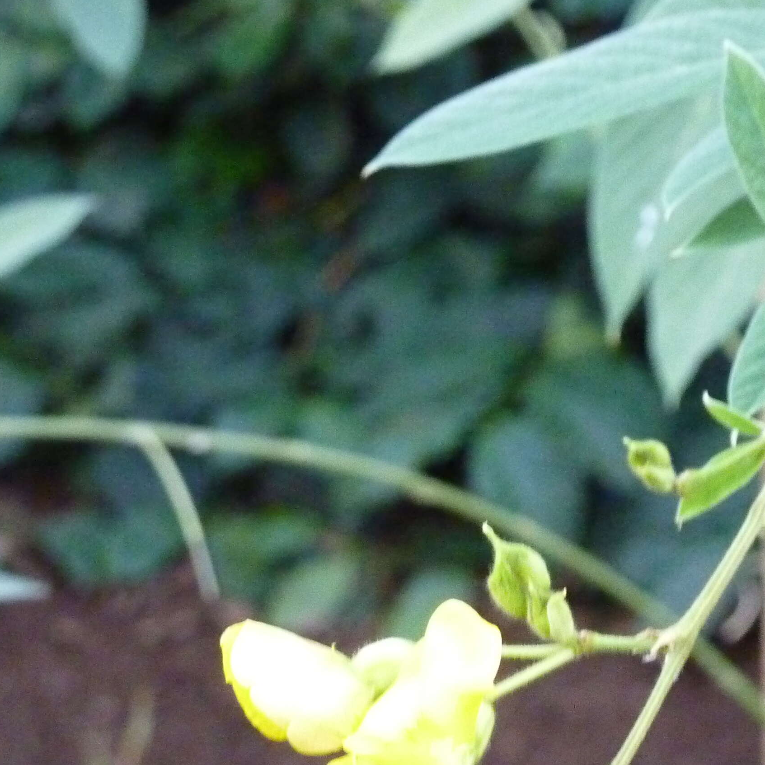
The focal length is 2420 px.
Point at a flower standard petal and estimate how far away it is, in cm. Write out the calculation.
Location: (295, 686)
Edge pixels: (224, 635), (354, 728)
Size in pixels = √((354 - 224)² + (728 - 635)²) = 160 px
Physical size ≈ 1.8 cm
Distance = focal length × physical size / size in pixels = 2420 × 1.8 / 160 = 27.2 cm
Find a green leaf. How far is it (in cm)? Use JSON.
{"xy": [605, 81], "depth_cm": 32.2}
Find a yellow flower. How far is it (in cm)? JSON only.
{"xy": [422, 722], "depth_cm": 27.0}
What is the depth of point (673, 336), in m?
0.424
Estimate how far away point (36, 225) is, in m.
0.498
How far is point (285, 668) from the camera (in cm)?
27.7
